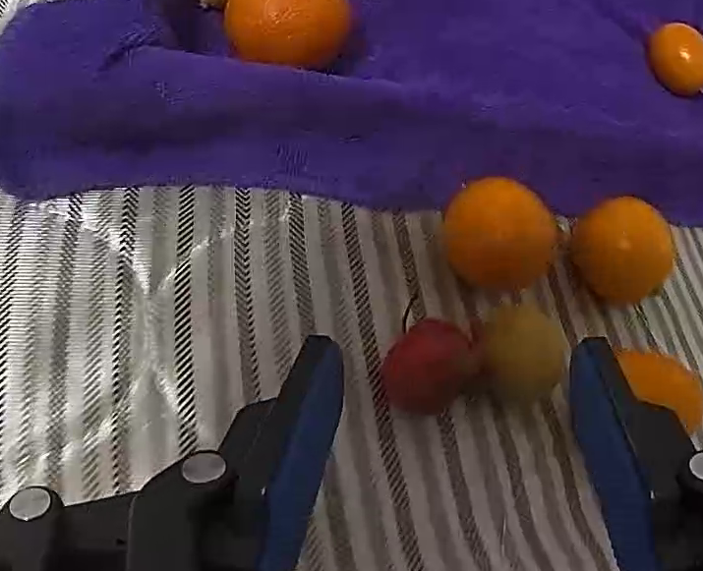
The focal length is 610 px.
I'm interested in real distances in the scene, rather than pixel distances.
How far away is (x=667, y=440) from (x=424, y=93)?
4.20 inches

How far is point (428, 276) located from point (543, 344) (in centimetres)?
4.0

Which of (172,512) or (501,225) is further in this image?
(501,225)

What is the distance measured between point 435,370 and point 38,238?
10.6 centimetres

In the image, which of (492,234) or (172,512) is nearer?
(172,512)

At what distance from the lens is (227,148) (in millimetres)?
154

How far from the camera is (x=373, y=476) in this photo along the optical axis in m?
0.139

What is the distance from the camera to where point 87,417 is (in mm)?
127

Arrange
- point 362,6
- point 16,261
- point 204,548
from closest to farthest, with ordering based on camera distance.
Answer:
point 204,548
point 16,261
point 362,6

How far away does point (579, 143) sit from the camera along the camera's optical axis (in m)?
0.166

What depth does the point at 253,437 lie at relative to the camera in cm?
9.1

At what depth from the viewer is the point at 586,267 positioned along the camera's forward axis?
173 millimetres

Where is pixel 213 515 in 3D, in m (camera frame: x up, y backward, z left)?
(-0.031, -0.077, 0.019)

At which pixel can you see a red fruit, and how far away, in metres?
(428, 361), 0.138 metres

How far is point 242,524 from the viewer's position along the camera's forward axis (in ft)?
0.250

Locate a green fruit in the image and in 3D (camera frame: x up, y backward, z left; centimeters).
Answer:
[523,351], at (-1.7, -14.4, -4.2)

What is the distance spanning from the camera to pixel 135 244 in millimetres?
151

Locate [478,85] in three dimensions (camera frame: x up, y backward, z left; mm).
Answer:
(73, -209, -46)

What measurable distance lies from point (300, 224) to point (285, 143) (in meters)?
0.024
